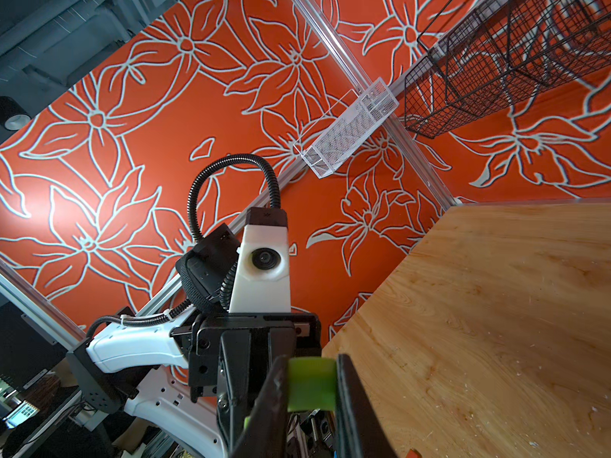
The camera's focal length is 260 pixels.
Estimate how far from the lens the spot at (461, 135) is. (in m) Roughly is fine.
0.64

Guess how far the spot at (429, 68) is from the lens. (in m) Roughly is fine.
0.54

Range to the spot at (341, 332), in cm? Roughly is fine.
75

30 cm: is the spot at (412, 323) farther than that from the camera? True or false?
true

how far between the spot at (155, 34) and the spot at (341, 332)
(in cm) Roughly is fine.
91

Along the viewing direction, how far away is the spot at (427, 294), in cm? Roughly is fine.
60

